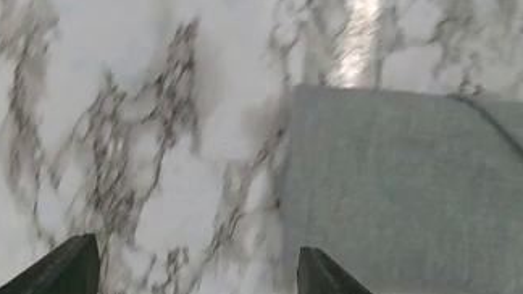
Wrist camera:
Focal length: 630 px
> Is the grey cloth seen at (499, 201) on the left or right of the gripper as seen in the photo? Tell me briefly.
Should be right.
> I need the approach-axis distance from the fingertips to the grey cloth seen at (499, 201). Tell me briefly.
93 mm in the pointing direction.
